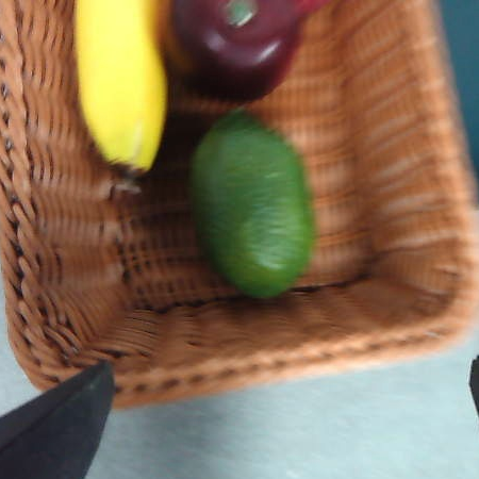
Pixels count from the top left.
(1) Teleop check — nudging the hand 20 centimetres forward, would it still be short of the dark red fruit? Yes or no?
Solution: No
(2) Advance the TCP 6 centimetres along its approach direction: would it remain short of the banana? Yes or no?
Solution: Yes
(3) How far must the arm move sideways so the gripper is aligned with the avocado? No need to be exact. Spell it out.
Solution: Left: two centimetres
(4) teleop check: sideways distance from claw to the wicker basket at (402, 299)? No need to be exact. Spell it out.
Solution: Right: five centimetres
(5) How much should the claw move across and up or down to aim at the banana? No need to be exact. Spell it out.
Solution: Left: eight centimetres / up: seven centimetres
